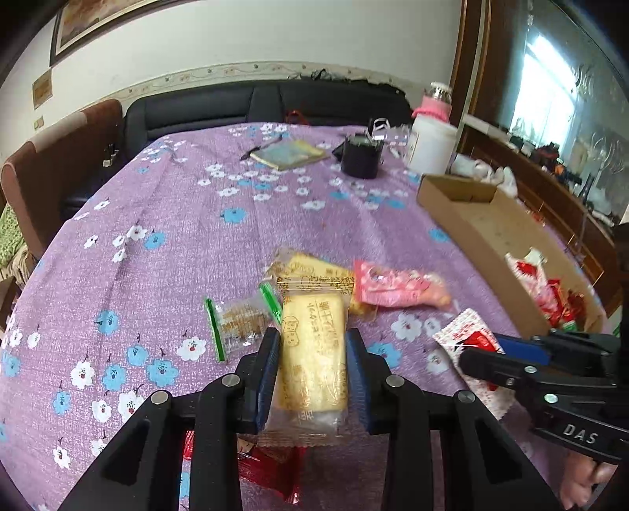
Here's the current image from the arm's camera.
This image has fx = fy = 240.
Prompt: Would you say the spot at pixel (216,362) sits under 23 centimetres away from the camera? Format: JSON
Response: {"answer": true}

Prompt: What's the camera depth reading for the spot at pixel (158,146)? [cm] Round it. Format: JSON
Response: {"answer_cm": 39}

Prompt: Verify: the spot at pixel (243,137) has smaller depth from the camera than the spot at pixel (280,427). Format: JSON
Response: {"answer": false}

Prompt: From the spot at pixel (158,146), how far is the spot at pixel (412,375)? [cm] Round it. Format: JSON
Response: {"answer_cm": 58}

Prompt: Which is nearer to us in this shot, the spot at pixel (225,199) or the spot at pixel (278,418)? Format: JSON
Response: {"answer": "spot at pixel (278,418)"}

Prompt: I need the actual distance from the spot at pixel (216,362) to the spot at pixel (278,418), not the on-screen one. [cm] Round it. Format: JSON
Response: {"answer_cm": 6}

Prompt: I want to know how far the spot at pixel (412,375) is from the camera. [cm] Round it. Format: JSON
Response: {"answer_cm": 14}

